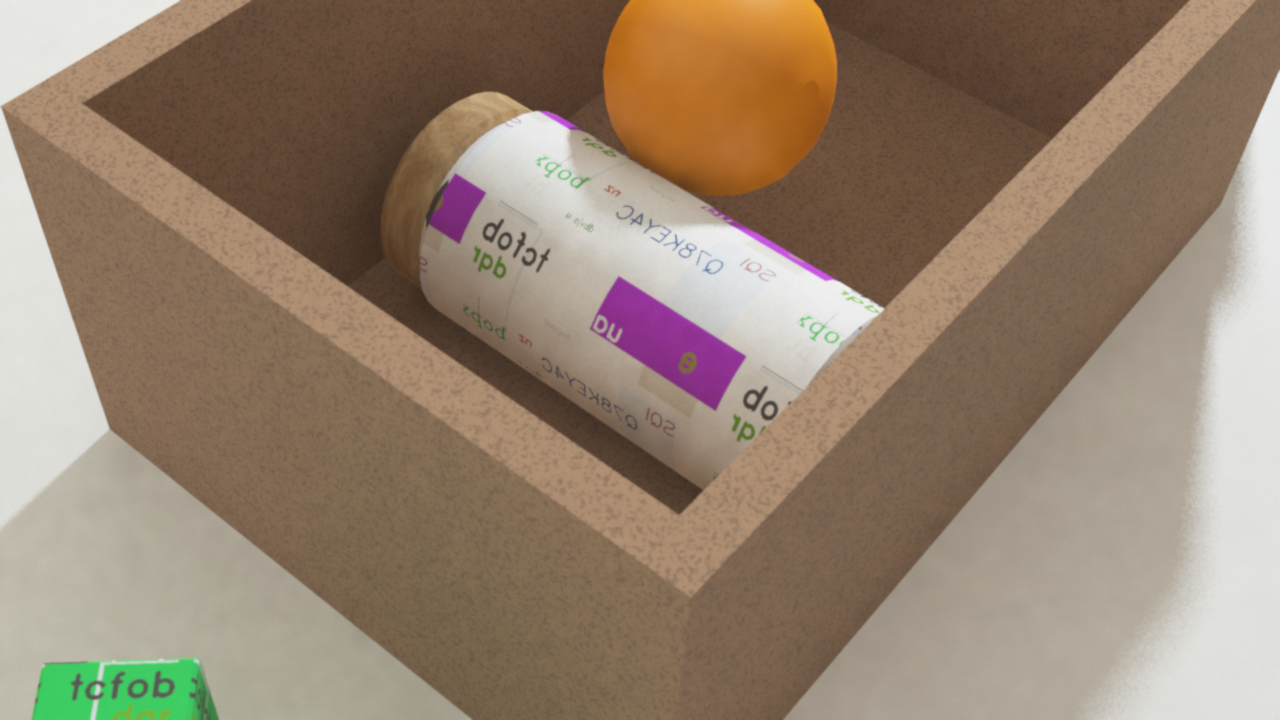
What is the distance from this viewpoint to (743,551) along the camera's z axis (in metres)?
0.305

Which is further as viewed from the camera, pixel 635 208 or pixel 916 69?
pixel 916 69

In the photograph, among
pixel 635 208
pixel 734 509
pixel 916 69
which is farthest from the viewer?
pixel 916 69

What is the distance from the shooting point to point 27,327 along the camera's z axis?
0.484m

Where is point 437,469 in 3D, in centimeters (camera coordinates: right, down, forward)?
(-4.1, 2.2, 33.2)

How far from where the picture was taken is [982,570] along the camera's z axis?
0.443 m

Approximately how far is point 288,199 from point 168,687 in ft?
0.579

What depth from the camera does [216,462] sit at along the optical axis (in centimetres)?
41.8

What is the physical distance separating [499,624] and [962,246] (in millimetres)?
131

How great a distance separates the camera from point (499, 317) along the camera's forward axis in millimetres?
440

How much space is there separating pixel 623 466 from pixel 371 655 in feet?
0.289

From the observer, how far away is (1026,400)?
449mm

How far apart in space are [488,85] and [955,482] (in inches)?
7.45

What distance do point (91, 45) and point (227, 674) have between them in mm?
261

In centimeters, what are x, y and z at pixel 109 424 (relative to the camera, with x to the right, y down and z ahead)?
(-15.0, 1.8, 45.9)

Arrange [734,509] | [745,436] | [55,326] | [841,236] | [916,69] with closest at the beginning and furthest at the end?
[734,509] → [745,436] → [55,326] → [841,236] → [916,69]

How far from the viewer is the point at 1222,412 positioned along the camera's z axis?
483mm

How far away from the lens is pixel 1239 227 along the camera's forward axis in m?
0.534

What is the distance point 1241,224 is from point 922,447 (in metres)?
0.216

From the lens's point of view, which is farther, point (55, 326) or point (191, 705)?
point (55, 326)

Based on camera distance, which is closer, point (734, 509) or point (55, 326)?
point (734, 509)

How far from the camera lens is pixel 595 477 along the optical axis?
310 mm

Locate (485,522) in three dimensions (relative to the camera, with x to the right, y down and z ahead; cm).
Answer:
(-3.2, 3.3, 33.2)
